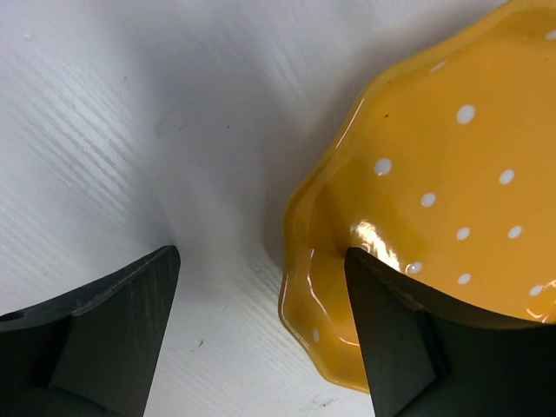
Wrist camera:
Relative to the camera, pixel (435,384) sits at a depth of 0.068 metres.
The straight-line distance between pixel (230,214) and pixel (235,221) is 0.004 metres.
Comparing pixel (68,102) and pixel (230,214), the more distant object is pixel (230,214).
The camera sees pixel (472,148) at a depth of 0.140 metres.
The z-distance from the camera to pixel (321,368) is 0.170 metres.
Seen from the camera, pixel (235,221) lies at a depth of 0.149 metres.
